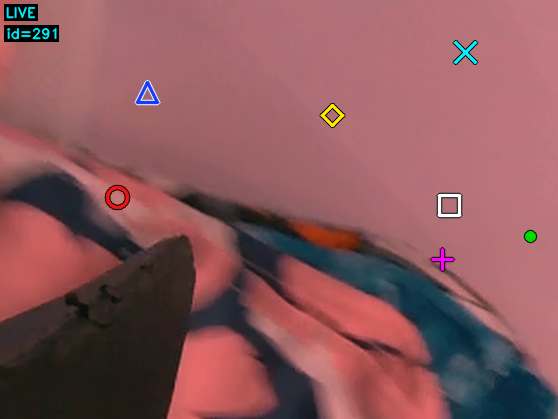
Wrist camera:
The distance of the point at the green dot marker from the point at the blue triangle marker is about 411 millimeters.
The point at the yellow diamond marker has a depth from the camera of 659 millimeters.
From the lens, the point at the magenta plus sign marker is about 609 millimeters away.
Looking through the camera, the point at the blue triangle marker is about 736 millimeters away.
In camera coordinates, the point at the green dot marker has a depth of 579 millimeters.
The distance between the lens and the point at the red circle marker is 351 millimeters.
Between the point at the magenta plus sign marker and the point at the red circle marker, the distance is 345 millimeters.
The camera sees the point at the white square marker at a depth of 609 millimeters.
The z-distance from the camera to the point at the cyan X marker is 614 millimeters.
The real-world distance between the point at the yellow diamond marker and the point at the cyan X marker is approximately 139 millimeters.
